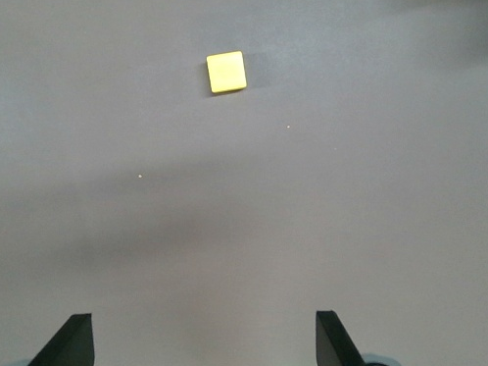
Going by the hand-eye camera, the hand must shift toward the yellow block up.
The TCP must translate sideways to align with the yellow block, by nine millimetres right.
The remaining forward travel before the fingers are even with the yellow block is three hundred eighty-six millimetres.
